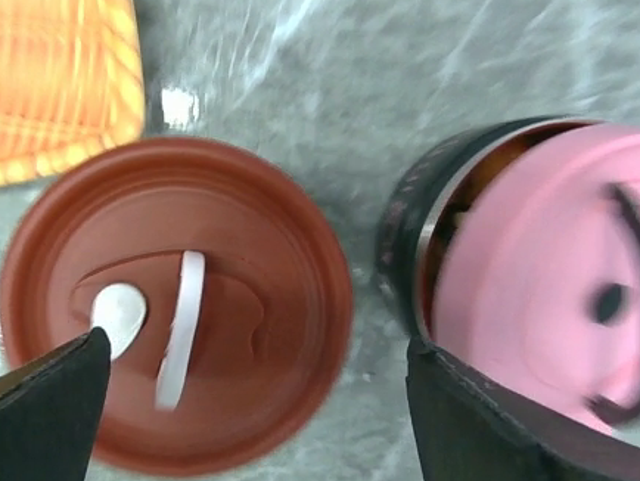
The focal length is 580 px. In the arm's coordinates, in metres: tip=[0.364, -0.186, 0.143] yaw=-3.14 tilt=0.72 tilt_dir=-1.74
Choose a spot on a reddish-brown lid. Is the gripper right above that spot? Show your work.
Reddish-brown lid: at (252, 232)
Spot straight below the gripper: (243, 311)
Gap right in the image ≈ 0.003 m
Gap up in the image ≈ 0.026 m
Image right, in the arm's axes = (cos(yaw), sin(yaw)) = (cos(-3.14), sin(-3.14)) = (-1.000, -0.002)
Image up, in the arm's axes = (-sin(yaw), cos(yaw)) = (0.002, -1.000)
Move = gap right × image right + gap up × image up = 0.003 × (-1.000, -0.002) + 0.026 × (0.002, -1.000) = (-0.003, -0.026) m
Goal = tip + move = (0.364, -0.186) + (-0.003, -0.026) = (0.361, -0.212) m
Length of the move = √((-0.003)² + (-0.026)²) = 0.026 m
Lined up (within 0.02 m)? 0.026 ≥ 0.02, so no
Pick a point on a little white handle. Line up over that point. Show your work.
Little white handle: at (179, 328)
Spot straight below the gripper: (243, 311)
Gap right in the image ≈ -0.020 m
Gap up in the image ≈ -0.001 m
Image right, in the arm's axes = (cos(yaw), sin(yaw)) = (cos(-3.14), sin(-3.14)) = (-1.000, -0.002)
Image up, in the arm's axes = (-sin(yaw), cos(yaw)) = (0.002, -1.000)
Move = gap right × image right + gap up × image up = -0.020 × (-1.000, -0.002) + (-0.001) × (0.002, -1.000) = (0.020, 0.001) m
Goal = tip + move = (0.364, -0.186) + (0.020, 0.001) = (0.384, -0.185) m
Length of the move = √(0.020² + 0.001²) = 0.02002 m
Lined up before the move (within 0.02 m)? 0.02002 ≥ 0.02, so no
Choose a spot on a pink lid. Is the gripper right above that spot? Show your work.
Pink lid: at (577, 276)
Spot straight below the gripper: (243, 311)
Gap right in the image ≈ 0.116 m
Gap up in the image ≈ 0.011 m
Image right, in the arm's axes = (cos(yaw), sin(yaw)) = (cos(-3.14), sin(-3.14)) = (-1.000, -0.002)
Image up, in the arm's axes = (-sin(yaw), cos(yaw)) = (0.002, -1.000)
Move = gap right × image right + gap up × image up = 0.116 × (-1.000, -0.002) + 0.011 × (0.002, -1.000) = (-0.116, -0.011) m
Goal = tip + move = (0.364, -0.186) + (-0.116, -0.011) = (0.248, -0.197) m
Length of the move = √((-0.116)² + (-0.011)²) = 0.117 m
Lined up (within 0.02 m)? 0.117 ≥ 0.02, so no
